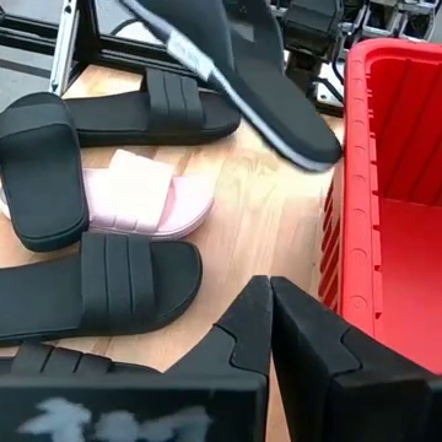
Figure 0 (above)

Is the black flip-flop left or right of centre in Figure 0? Left
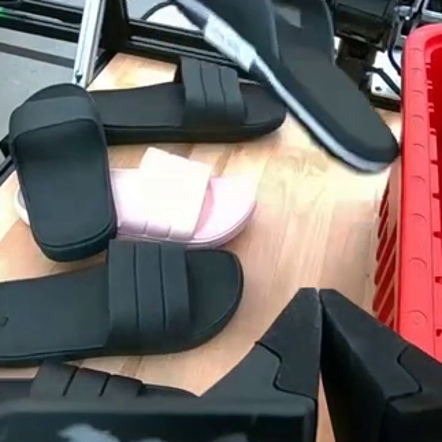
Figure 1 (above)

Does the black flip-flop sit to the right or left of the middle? Left
